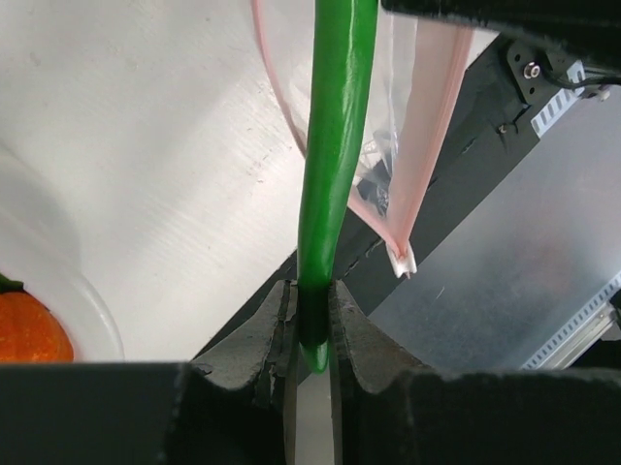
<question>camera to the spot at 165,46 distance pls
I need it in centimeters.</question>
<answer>26.7 cm, roughly.</answer>
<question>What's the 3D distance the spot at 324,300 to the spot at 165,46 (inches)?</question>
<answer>That's roughly 8.4 in.</answer>
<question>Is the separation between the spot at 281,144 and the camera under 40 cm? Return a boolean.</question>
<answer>true</answer>
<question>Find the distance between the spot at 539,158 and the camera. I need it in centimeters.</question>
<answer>44.3 cm or so.</answer>
